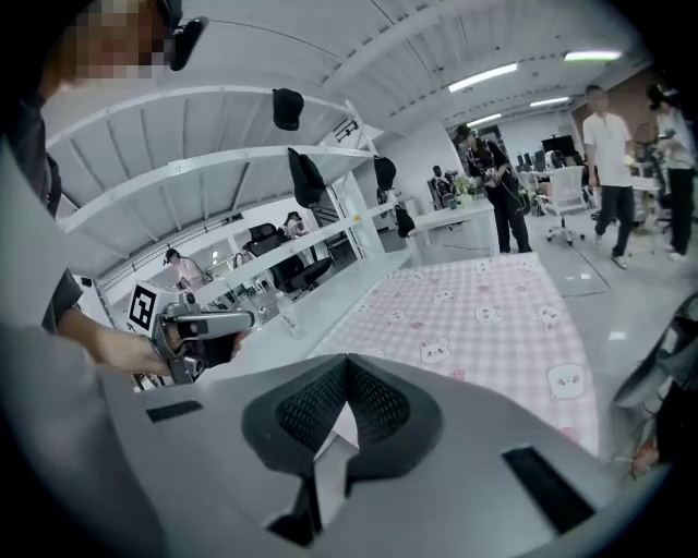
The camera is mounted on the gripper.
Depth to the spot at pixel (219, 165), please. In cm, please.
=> Roughly 43.0 centimetres.
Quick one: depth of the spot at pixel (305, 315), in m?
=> It's about 0.892 metres away.
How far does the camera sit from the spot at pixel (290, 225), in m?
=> About 2.924 metres from the camera.
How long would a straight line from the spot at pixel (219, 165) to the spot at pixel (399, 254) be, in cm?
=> It comes to 126.0 centimetres.
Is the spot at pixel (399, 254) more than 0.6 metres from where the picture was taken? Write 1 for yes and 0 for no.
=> 1
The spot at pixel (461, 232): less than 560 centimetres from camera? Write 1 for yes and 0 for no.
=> 1
